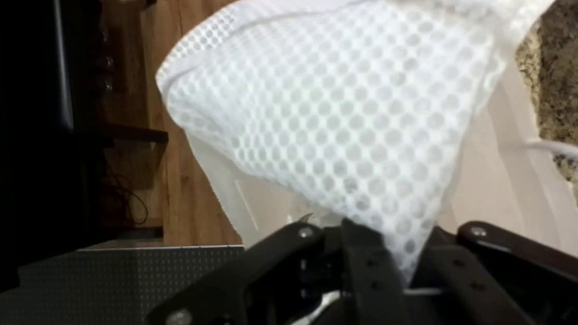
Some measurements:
Input: how far the spot at pixel (269, 260) from the spot at pixel (577, 49)
Measure in inches. A rough figure will do. Leave out the unit.
Output: 19
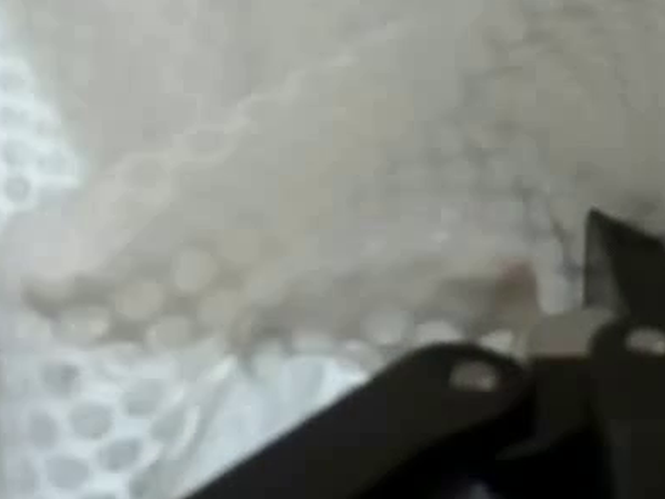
Input: how far the spot at pixel (606, 153) from the towel located at (407, 111)
Measure in inches. A rough figure will do. Leave out the unit.
Output: 1
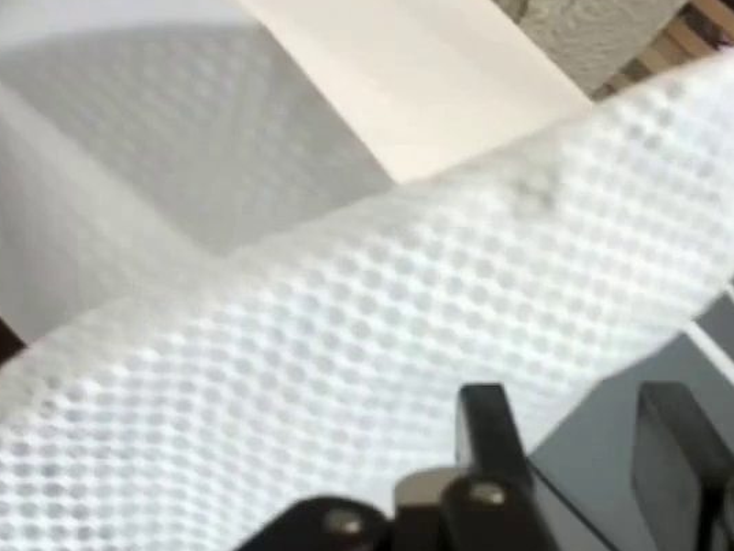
Input: how far the towel located at (342, 360) from the spot at pixel (481, 131)
Measure in inches. A rough figure will do. Leave out the unit.
Output: 4
